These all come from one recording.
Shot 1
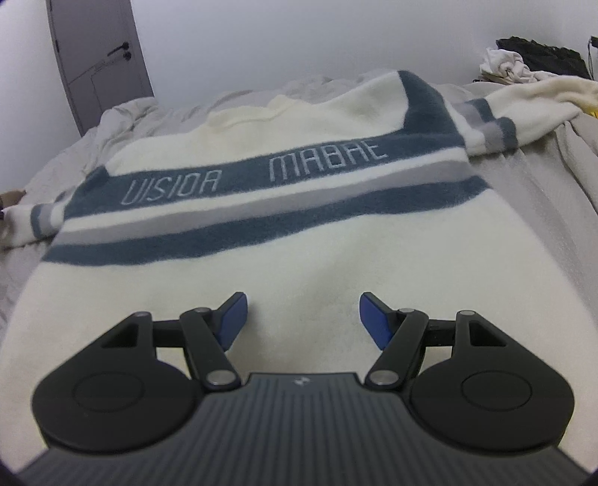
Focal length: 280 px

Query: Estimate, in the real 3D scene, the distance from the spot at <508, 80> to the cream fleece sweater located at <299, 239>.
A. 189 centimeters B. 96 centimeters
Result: B.
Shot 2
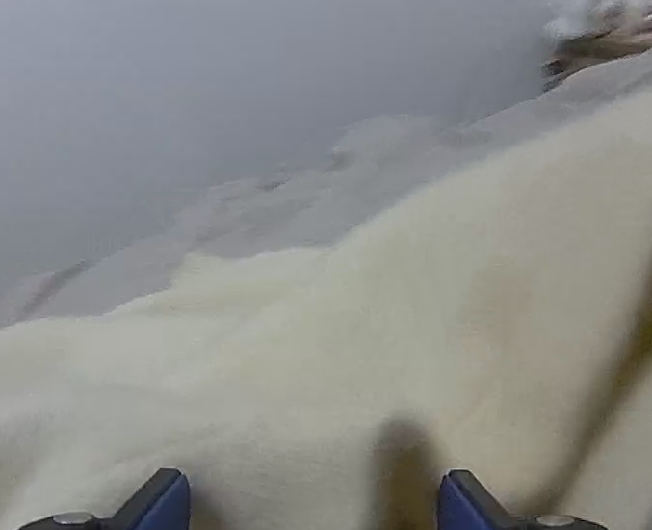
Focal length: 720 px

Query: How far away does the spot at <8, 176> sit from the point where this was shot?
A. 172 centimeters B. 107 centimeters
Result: B.
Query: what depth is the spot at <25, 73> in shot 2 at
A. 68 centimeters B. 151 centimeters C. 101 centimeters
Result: C.
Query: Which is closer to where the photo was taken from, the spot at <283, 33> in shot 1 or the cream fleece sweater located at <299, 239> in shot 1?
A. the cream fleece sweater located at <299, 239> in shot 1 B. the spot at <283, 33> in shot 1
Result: A.
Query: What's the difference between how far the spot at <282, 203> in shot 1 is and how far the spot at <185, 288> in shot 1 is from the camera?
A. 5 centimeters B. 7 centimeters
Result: A.
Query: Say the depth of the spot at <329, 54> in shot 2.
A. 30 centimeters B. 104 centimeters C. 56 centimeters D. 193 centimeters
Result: B.
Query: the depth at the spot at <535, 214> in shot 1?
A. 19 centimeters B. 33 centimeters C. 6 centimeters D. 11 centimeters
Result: A.
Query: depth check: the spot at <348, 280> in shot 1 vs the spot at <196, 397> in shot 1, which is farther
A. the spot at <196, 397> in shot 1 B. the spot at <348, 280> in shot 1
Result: B.
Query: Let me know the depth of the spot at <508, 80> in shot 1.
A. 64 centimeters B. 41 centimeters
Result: A.
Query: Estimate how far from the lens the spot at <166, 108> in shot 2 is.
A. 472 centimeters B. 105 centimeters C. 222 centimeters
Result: B.
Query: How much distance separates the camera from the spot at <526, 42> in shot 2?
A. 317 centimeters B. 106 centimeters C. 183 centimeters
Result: B.
